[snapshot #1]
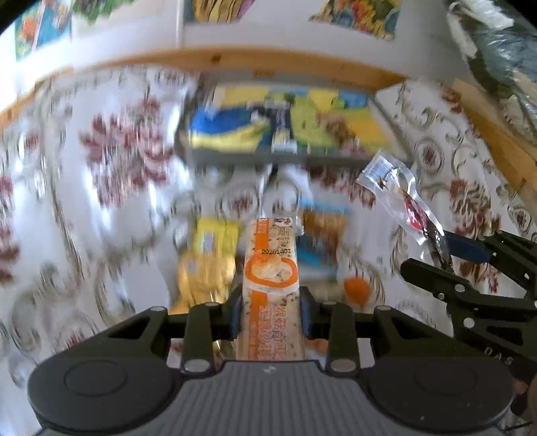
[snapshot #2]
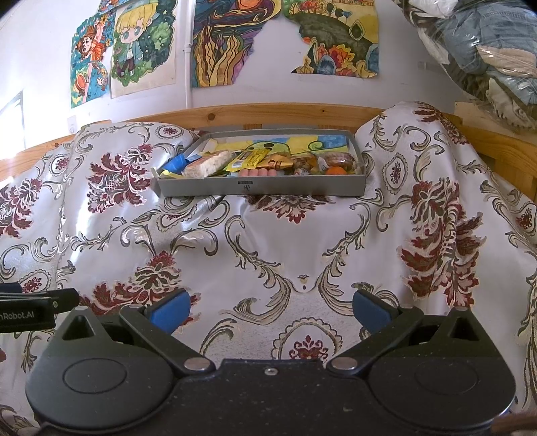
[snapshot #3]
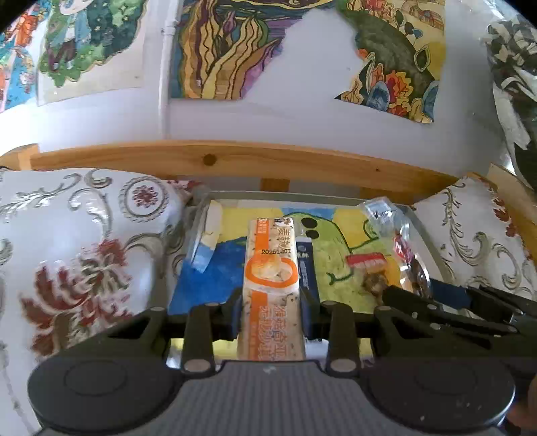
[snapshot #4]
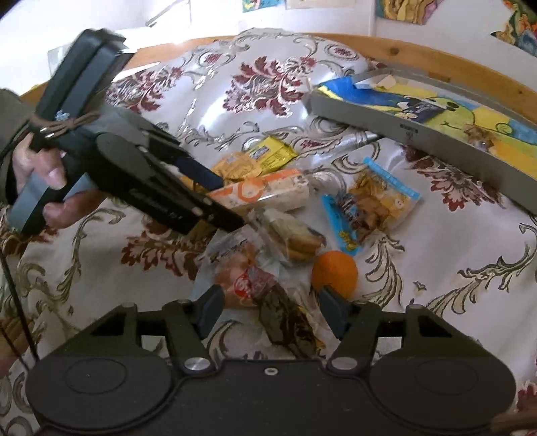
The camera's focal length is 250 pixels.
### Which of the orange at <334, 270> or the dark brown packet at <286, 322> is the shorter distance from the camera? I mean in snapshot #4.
dark brown packet

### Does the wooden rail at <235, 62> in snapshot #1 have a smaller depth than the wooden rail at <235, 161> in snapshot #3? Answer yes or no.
No

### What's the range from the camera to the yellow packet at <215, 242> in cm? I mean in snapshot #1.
28.3

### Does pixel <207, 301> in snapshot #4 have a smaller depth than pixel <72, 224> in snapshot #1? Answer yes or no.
Yes

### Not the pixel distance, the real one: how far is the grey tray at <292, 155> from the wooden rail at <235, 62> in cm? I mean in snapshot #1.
29.9

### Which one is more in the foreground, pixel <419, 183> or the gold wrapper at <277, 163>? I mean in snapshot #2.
pixel <419, 183>

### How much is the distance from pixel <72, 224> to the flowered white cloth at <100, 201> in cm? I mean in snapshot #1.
5.1

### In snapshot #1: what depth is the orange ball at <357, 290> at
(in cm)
26.7

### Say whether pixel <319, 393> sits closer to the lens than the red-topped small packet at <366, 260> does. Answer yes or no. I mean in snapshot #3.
Yes

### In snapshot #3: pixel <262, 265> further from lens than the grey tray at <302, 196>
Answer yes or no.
No

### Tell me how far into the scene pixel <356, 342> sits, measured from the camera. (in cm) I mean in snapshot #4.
6.5

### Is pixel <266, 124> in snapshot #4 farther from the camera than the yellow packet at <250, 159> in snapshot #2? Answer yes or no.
No

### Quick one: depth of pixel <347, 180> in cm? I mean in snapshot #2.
35.3

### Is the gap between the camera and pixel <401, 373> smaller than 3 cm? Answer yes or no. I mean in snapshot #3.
No

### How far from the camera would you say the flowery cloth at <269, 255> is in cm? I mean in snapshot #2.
31.9

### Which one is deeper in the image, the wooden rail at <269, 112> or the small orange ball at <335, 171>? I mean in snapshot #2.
wooden rail

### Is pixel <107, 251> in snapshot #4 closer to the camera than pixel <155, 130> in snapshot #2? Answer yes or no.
Yes

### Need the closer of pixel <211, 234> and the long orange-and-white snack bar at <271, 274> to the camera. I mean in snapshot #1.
long orange-and-white snack bar at <271, 274>

